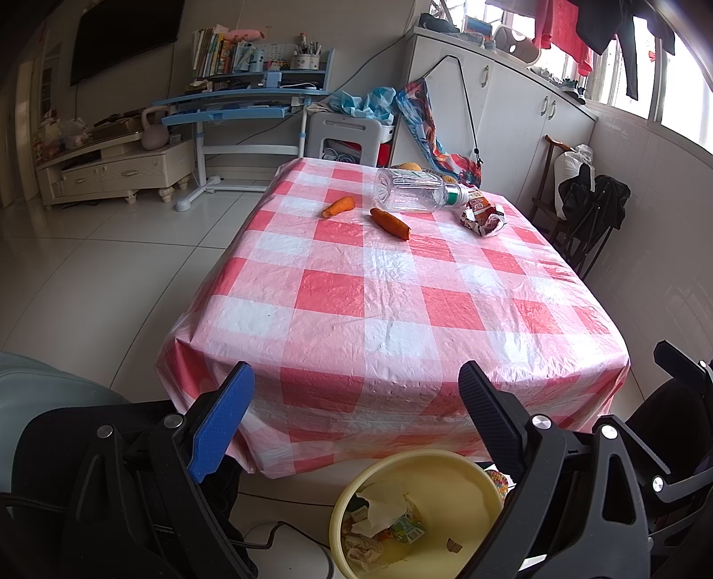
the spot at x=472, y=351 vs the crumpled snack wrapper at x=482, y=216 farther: crumpled snack wrapper at x=482, y=216
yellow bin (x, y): x=417, y=512
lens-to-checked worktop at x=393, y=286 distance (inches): 10.1
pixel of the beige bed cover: No beige bed cover in this image
